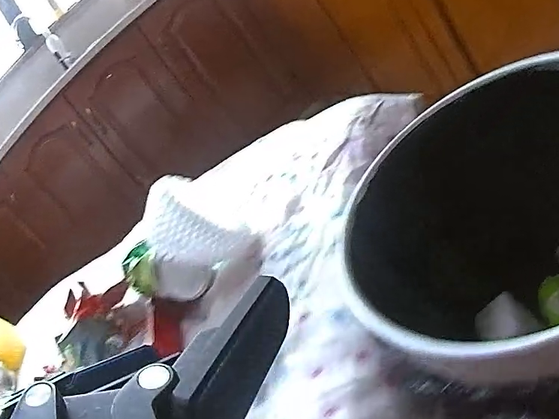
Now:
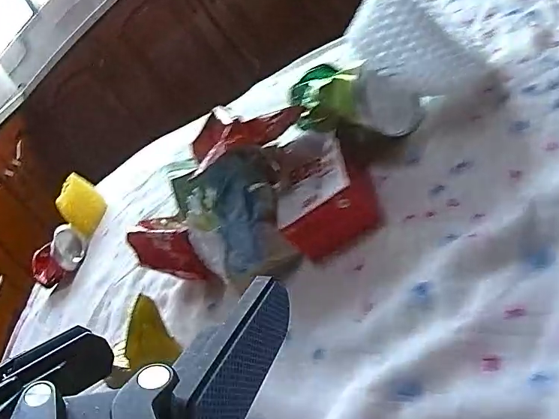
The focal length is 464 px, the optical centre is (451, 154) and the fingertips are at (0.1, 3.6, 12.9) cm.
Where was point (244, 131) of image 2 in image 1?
[88, 305]
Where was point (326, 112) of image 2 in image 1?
[142, 285]
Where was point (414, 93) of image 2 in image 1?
[201, 264]
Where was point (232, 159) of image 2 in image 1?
[88, 323]
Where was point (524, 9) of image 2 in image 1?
[291, 171]
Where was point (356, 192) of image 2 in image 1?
[164, 346]
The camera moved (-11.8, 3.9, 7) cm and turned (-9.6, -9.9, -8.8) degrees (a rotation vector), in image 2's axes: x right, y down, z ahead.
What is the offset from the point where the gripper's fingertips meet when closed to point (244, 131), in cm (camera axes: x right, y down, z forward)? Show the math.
In image 1: (88, 305)
Lens distortion: too large to triangulate
Depth by eye ≈ 23.9 cm
Right of the camera ≈ -11.5 cm
Down from the camera ≈ -1.3 cm
From the fingertips = (right, down, depth) - fingertips = (-11.5, -1.3, 23.9) - (0.1, 3.6, 12.9) = (-11.6, -4.9, 11.0) cm
Between the fingers? no
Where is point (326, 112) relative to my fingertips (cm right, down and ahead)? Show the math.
In image 1: (142, 285)
Lens distortion: too large to triangulate
Depth by eye ≈ 26.0 cm
Right of the camera ≈ -7.3 cm
Down from the camera ≈ -2.4 cm
From the fingertips = (right, down, depth) - fingertips = (-7.3, -2.4, 26.0) - (0.1, 3.6, 12.9) = (-7.4, -6.0, 13.1) cm
Between the fingers? no
